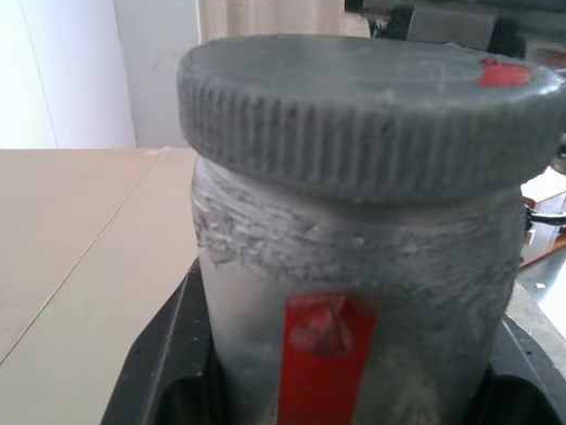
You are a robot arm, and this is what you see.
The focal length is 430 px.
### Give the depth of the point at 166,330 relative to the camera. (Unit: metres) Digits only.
0.065

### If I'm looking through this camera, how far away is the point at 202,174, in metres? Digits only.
0.061

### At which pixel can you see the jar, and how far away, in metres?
348,329, 0.058 m

